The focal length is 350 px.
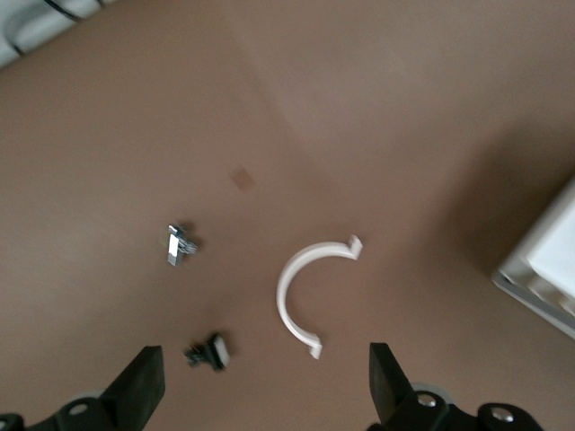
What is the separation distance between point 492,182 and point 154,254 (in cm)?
52.3

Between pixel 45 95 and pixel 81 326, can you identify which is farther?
pixel 81 326

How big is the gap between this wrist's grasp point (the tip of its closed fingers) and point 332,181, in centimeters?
37.4

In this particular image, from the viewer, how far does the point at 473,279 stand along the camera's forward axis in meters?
0.556

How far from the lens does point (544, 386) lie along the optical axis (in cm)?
60.1

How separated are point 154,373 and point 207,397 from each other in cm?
48.6

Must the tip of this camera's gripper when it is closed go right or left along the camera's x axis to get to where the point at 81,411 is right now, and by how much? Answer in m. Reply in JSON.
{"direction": "left", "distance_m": 0.052}

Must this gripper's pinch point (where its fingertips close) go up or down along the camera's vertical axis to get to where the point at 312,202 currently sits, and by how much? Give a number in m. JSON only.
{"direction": "up", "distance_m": 0.087}

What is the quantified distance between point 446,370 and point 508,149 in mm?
372

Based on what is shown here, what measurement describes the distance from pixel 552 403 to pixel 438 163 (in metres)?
0.481

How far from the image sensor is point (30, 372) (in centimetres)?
53.8

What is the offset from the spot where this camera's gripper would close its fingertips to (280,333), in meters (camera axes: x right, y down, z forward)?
(-0.005, 0.119, 0.388)

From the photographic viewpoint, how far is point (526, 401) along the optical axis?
0.605 meters

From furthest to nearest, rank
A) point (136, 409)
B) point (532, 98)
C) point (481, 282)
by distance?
point (481, 282), point (532, 98), point (136, 409)

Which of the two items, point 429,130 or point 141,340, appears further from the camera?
point 141,340

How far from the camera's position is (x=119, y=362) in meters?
0.544

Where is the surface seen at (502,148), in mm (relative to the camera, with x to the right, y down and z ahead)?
(319, -107, 519)

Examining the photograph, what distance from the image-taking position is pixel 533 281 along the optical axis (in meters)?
0.500

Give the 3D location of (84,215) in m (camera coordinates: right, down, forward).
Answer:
(-0.297, -0.006, 0.498)

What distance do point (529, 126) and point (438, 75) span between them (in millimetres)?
161

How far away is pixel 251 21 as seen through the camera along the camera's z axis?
465 millimetres

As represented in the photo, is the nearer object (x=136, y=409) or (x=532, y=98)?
(x=136, y=409)

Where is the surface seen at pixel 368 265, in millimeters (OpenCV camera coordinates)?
(122, 71, 540)

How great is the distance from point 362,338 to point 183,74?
1.571 ft

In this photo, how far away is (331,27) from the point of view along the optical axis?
47.3 cm

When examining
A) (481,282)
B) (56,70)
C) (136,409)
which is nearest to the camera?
(136,409)

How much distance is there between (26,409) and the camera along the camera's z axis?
0.548 m
